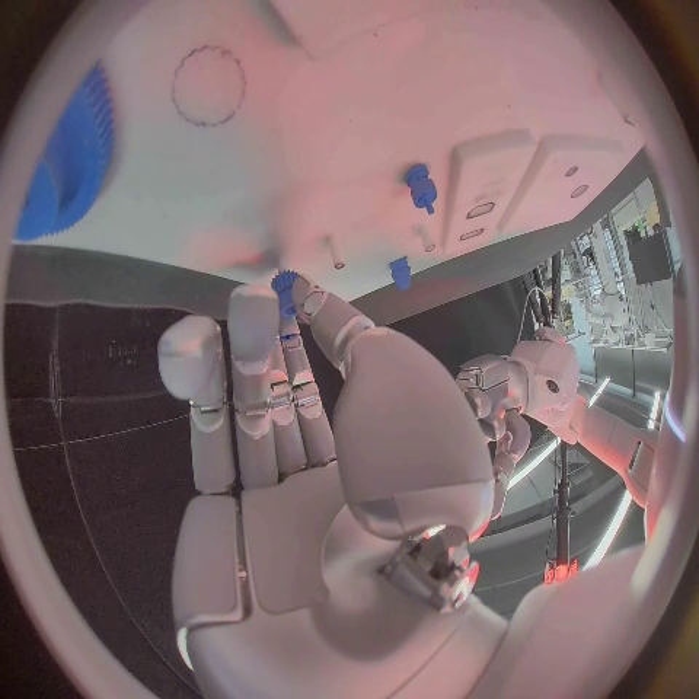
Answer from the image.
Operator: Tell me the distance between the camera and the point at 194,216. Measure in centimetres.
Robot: I'd say 7.0 centimeters.
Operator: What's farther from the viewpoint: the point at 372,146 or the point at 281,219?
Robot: Farther: the point at 281,219
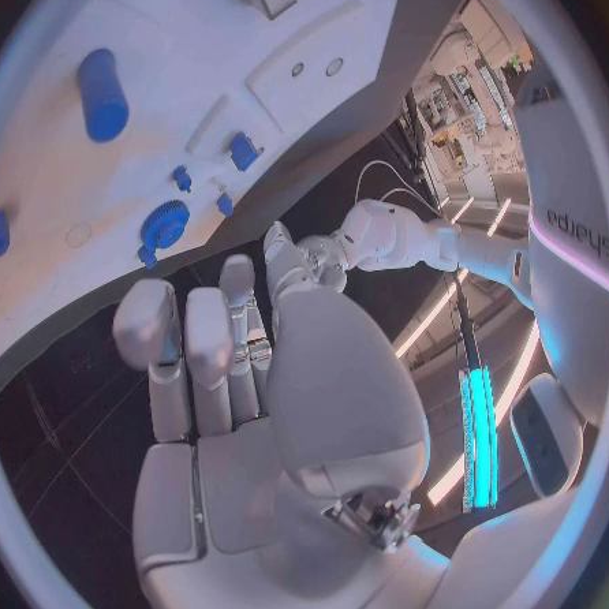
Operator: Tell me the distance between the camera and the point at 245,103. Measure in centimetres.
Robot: I'd say 11.5 centimeters.
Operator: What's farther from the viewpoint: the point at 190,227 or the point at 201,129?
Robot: Farther: the point at 190,227
